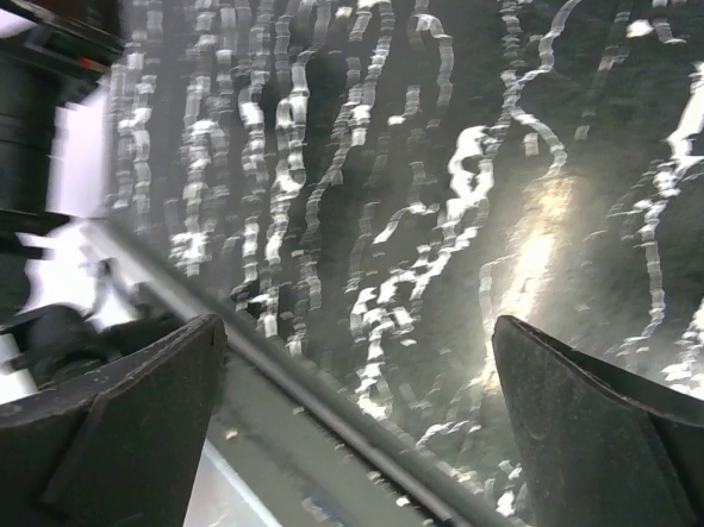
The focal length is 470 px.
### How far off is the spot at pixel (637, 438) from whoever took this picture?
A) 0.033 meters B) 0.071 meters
B

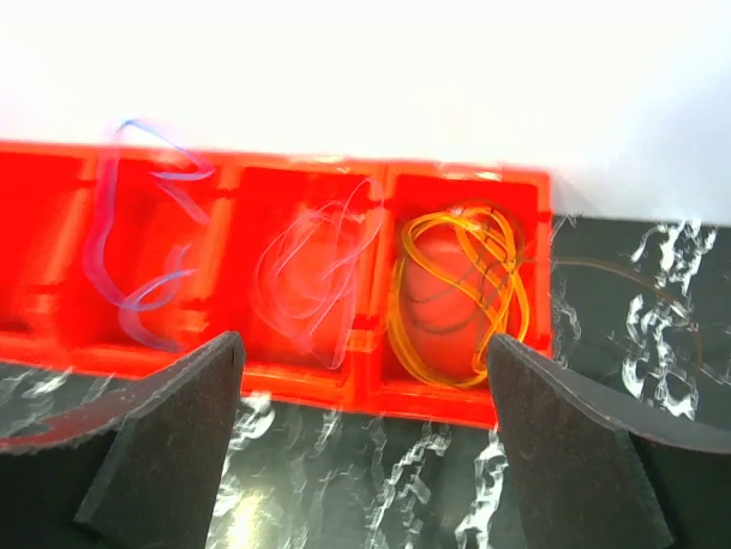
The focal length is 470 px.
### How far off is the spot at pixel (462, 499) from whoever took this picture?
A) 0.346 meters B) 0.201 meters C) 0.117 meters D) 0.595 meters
A

